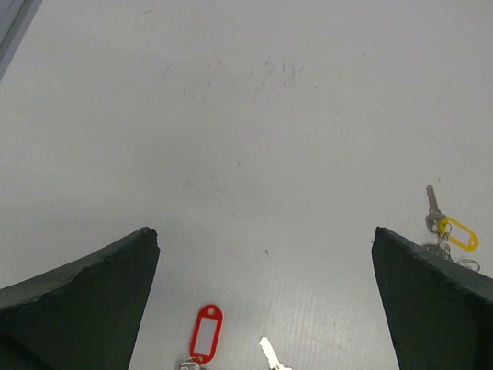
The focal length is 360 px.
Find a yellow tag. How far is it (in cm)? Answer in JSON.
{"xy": [462, 236], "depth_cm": 38.3}
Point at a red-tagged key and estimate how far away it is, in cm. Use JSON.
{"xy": [208, 321], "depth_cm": 31.9}
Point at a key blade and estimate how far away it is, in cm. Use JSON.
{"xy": [274, 363], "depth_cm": 32.0}
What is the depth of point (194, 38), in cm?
39.1
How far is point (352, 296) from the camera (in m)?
0.347
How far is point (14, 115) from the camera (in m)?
0.337
